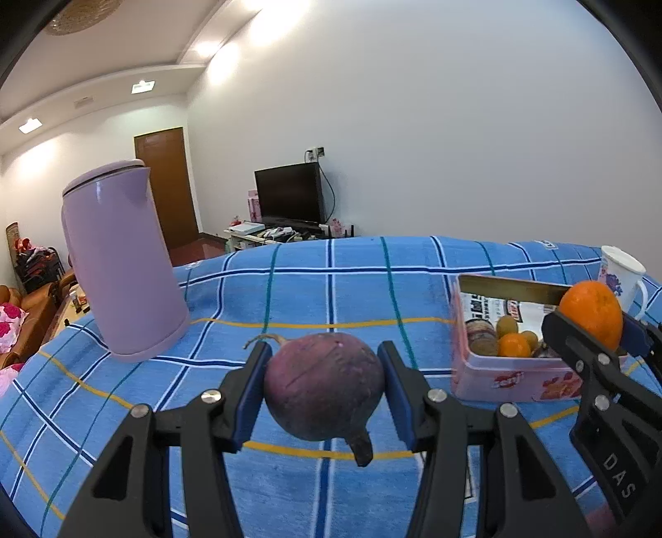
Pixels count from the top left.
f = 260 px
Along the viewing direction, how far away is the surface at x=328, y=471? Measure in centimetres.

13.3 centimetres

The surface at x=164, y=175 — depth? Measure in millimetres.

3290 millimetres

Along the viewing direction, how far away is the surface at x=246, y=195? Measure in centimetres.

256.4 centimetres

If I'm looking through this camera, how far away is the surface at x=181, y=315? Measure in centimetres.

29.6 centimetres

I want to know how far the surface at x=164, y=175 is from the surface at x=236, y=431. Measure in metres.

4.532 metres

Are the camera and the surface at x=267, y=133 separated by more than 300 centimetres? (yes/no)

no

